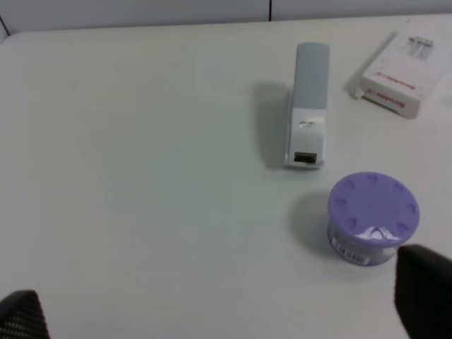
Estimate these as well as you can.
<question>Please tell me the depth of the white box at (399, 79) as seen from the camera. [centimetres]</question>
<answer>Its depth is about 51.8 cm.</answer>
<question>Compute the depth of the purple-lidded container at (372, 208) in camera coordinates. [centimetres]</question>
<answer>Its depth is about 37.6 cm.</answer>
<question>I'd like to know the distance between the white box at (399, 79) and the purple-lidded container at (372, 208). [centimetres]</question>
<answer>Straight line: 21.7 cm.</answer>
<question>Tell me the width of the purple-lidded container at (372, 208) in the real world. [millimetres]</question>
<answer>73 mm, roughly.</answer>
